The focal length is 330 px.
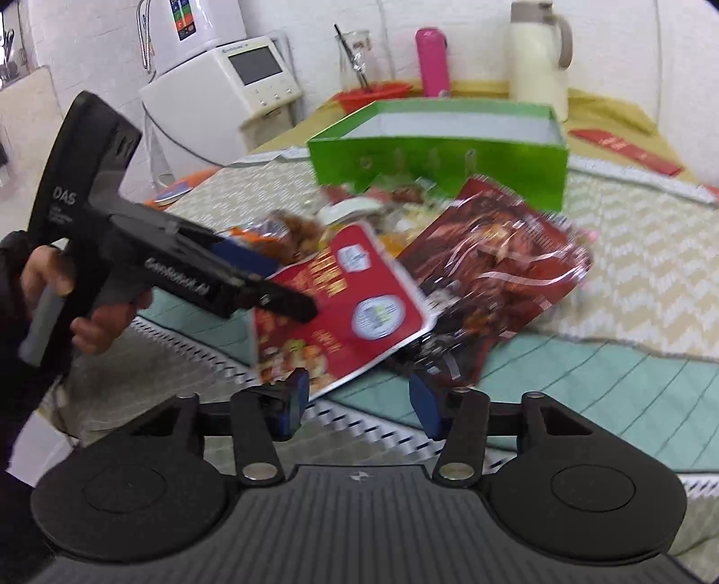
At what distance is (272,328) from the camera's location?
0.22m

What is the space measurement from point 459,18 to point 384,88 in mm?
259

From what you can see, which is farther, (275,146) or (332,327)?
(275,146)

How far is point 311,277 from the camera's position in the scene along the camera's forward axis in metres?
0.23

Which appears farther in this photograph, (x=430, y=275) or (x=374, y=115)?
(x=374, y=115)

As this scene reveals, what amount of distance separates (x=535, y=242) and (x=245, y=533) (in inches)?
7.87

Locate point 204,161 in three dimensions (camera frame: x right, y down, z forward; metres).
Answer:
(-0.454, -0.384, 0.850)

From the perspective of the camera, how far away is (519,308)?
0.572 ft

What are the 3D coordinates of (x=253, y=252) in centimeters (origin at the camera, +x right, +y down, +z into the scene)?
(-8.6, -3.3, 26.0)

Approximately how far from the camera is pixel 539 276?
173 millimetres

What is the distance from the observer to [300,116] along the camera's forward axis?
0.90 meters

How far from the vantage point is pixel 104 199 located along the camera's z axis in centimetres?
15.7

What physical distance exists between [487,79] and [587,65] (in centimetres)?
25.1

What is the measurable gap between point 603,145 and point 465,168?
34.5 centimetres

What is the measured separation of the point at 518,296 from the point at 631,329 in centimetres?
9.6

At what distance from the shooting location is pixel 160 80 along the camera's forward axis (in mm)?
690

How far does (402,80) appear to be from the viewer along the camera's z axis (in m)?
0.71

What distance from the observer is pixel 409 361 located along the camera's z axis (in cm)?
18.1

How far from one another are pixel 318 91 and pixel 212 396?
889 mm

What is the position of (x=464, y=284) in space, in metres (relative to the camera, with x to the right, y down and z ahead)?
(0.061, -0.005, 0.190)

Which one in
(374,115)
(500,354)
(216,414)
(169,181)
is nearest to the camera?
(216,414)

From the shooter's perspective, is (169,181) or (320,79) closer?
(320,79)

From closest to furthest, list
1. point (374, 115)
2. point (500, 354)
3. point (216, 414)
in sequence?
point (216, 414) < point (500, 354) < point (374, 115)
